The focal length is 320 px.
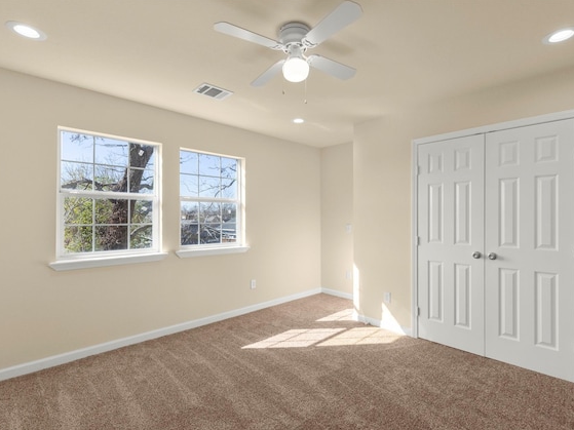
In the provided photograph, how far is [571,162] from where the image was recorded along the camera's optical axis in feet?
8.22

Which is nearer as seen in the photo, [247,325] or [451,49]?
[451,49]

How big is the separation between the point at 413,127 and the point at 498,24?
152 cm

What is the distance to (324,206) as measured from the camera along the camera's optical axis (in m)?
5.51

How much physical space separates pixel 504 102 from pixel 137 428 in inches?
150

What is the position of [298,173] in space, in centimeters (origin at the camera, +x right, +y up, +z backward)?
(18, 66, -517)

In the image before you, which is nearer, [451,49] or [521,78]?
[451,49]

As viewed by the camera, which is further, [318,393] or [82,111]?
[82,111]

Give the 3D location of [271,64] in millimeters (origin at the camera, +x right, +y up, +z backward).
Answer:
(-121, 1187, -2535)

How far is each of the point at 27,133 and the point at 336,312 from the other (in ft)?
12.8

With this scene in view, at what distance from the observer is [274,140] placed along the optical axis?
4811 millimetres

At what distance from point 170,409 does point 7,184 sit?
2226mm

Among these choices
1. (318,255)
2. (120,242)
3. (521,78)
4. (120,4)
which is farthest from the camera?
(318,255)

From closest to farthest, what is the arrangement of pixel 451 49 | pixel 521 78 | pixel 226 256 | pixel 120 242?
pixel 451 49, pixel 521 78, pixel 120 242, pixel 226 256

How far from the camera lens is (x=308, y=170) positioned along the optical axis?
5346 millimetres

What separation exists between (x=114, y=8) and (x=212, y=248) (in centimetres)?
273

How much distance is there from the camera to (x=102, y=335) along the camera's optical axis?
3.15m

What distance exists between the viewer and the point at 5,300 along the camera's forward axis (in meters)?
2.65

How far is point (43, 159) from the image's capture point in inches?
112

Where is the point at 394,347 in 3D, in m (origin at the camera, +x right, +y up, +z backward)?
(1.09, -1.33, -3.22)

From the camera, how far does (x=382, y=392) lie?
2400 mm

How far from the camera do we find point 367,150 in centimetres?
390

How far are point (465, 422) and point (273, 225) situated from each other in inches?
129
